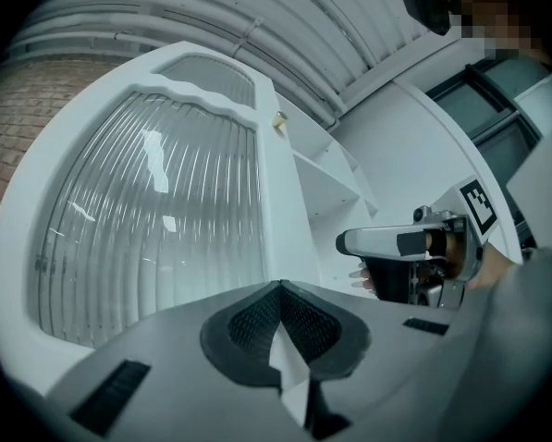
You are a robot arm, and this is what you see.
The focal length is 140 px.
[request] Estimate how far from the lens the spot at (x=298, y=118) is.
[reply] Roughly 45 centimeters from the viewpoint.
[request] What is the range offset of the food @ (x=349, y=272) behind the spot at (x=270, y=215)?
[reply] No food in view, so I can't say.
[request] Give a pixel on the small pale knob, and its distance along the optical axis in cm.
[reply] (x=280, y=120), 18 centimeters
